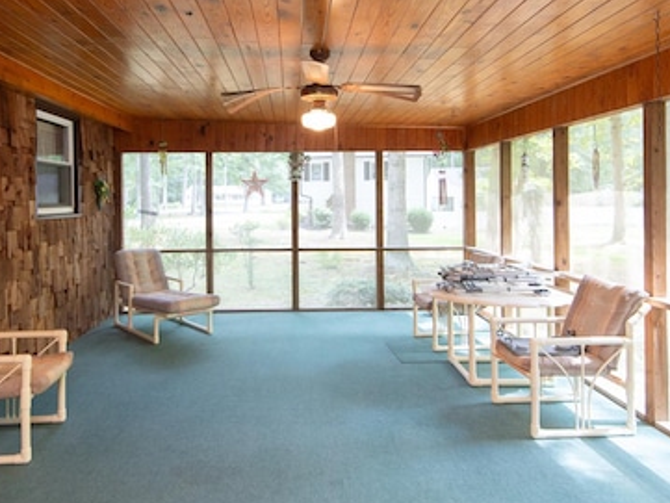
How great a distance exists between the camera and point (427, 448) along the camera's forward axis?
3.18 metres

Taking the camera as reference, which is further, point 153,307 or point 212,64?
point 153,307

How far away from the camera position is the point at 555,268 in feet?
15.8

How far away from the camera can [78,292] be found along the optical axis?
5203 mm

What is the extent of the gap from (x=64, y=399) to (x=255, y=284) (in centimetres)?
340

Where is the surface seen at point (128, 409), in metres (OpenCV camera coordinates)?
(-1.44, 1.07, 3.60)

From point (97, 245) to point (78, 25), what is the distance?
3.52m

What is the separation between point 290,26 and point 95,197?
12.6ft

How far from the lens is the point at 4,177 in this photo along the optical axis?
365cm

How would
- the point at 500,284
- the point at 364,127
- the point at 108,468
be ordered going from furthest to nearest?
the point at 364,127 > the point at 500,284 > the point at 108,468

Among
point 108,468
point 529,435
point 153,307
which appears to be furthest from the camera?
point 153,307

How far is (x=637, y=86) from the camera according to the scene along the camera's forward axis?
352cm

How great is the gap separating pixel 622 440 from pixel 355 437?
1618mm

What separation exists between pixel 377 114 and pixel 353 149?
1092 mm

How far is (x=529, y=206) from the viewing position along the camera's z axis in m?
5.38

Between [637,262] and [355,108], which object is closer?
[637,262]

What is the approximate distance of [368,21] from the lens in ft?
8.65

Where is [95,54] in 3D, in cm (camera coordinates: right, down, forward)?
(-162, -133, 322)

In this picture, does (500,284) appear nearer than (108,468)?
No

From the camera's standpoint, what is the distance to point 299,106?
5.26 metres

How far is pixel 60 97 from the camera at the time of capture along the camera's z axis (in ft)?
13.8

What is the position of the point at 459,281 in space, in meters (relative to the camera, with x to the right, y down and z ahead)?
(1.02, 0.22, 4.44)

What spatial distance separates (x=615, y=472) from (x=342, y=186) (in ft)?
14.6
